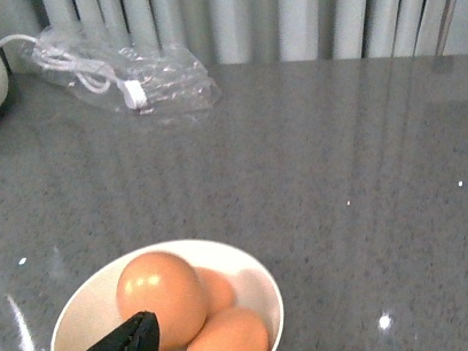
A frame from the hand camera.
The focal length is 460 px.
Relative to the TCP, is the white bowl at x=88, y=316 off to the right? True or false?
false

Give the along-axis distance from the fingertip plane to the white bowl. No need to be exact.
119mm

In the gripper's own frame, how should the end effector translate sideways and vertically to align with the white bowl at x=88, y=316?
left: 125mm and down: 101mm

